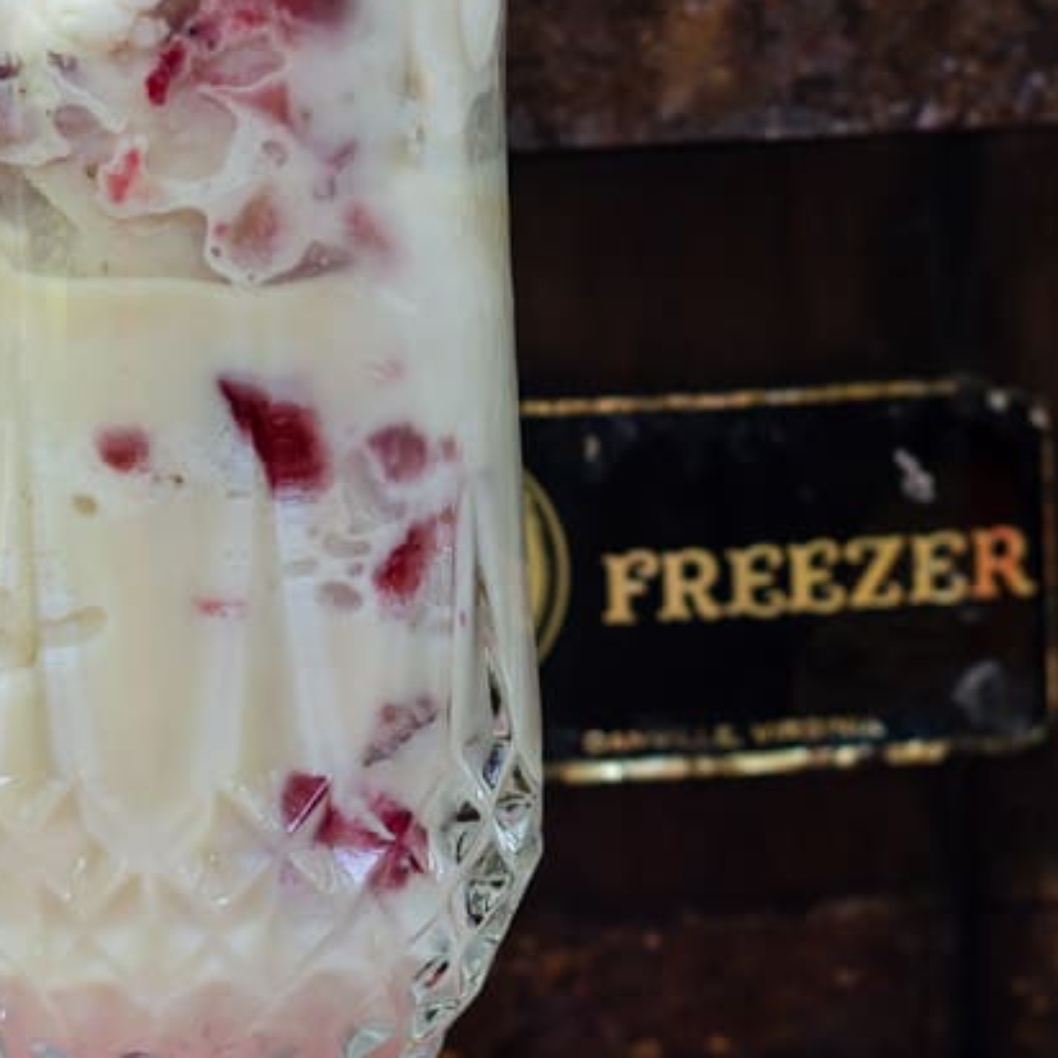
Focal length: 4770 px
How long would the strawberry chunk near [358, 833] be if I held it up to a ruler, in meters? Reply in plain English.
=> The real-world length of the strawberry chunk near [358, 833] comes to approximately 0.018 meters.
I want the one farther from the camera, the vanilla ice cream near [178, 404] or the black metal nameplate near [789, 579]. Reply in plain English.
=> From the camera's viewpoint, the farther of the vanilla ice cream near [178, 404] and the black metal nameplate near [789, 579] is the black metal nameplate.
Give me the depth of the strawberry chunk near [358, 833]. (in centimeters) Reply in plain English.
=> The distance between the lens and the strawberry chunk near [358, 833] is 51.5 centimeters.
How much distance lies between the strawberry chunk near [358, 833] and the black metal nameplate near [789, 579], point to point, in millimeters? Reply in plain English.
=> The distance from the strawberry chunk near [358, 833] to the black metal nameplate near [789, 579] is 101 millimeters.
